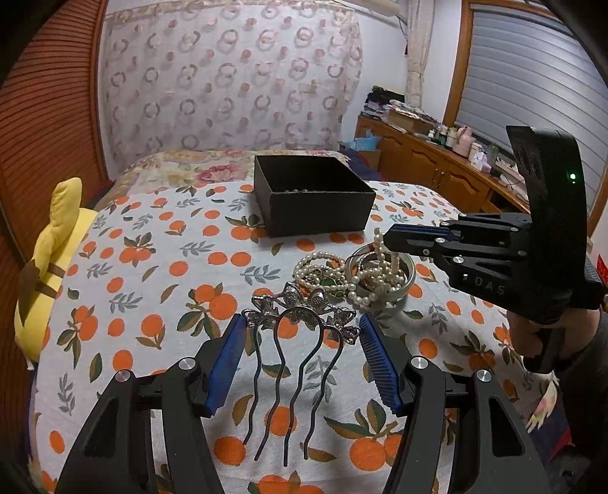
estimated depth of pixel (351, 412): 5.3 inches
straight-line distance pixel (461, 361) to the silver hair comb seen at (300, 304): 6.8 inches
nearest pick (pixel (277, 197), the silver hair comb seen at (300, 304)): the silver hair comb seen at (300, 304)
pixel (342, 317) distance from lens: 5.1 inches
